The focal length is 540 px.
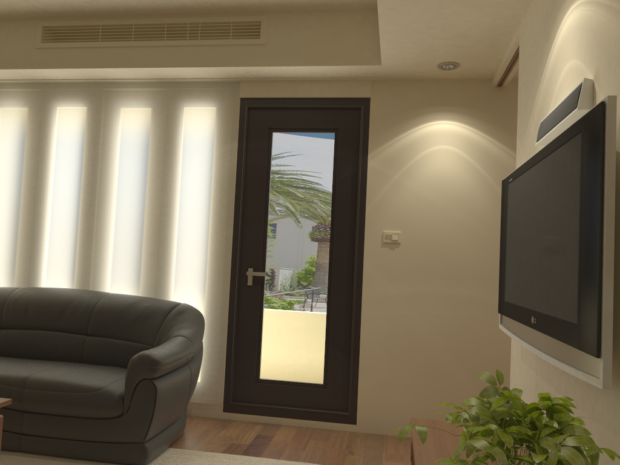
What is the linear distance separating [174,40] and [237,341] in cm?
240

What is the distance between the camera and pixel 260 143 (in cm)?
417

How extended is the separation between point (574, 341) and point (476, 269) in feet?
7.59

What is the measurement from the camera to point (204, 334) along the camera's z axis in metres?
4.10

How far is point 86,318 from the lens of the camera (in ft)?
12.5

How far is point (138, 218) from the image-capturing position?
4.24m

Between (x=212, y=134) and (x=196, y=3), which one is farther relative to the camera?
(x=212, y=134)

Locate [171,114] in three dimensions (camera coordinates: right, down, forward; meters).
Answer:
(-1.10, -0.93, 4.25)

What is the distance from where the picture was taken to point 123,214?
4267 mm

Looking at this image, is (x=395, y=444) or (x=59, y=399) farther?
(x=395, y=444)

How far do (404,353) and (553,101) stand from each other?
217 cm

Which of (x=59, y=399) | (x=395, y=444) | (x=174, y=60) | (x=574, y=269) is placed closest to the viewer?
(x=574, y=269)

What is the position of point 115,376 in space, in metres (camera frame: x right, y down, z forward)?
(-1.20, 0.89, 3.31)

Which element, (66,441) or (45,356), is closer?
(66,441)

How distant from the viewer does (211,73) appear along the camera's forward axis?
4.06 meters

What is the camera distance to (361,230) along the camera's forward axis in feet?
13.1

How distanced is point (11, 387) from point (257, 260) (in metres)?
1.80

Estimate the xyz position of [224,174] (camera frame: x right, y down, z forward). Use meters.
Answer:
(-0.66, -0.45, 4.15)

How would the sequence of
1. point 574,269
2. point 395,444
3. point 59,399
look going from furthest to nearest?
point 395,444, point 59,399, point 574,269

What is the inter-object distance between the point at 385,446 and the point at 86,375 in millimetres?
1989

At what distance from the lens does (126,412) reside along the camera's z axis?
10.1ft

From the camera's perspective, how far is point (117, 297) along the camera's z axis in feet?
12.9

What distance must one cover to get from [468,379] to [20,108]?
4.15 metres
